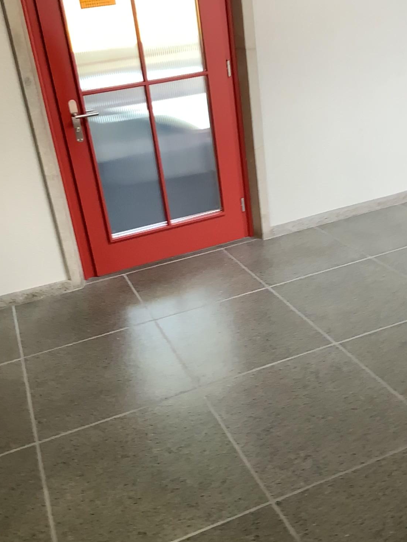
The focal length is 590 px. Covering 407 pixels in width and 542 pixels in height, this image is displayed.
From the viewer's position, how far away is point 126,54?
3.29m

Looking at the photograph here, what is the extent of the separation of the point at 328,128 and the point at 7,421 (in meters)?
2.69

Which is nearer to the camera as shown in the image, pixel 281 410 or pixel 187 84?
pixel 281 410

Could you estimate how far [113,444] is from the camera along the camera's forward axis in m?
2.26

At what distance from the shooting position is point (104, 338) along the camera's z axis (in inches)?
118

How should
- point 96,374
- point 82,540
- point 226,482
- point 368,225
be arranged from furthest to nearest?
point 368,225, point 96,374, point 226,482, point 82,540

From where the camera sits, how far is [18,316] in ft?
10.9

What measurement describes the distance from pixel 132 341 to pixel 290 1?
2.22 m

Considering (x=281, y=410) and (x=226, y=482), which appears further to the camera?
(x=281, y=410)

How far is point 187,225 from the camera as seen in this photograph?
382 cm

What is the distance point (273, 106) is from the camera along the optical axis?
144 inches

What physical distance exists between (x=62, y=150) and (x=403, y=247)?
210 cm

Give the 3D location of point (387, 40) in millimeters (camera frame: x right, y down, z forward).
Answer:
(1200, -1510, 3794)

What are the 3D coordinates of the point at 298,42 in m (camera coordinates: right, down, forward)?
(0.59, -1.41, 3.58)

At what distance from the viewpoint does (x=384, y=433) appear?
2.14 metres

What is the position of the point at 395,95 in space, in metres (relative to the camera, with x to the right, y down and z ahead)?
(1.31, -1.20, 3.96)

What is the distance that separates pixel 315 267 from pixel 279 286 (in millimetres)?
305

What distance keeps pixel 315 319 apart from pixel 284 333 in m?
0.19

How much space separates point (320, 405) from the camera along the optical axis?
233 centimetres

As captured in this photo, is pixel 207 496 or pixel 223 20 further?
pixel 223 20

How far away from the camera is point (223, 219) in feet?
12.8

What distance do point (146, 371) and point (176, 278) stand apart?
3.20ft

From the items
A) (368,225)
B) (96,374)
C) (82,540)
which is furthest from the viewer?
(368,225)
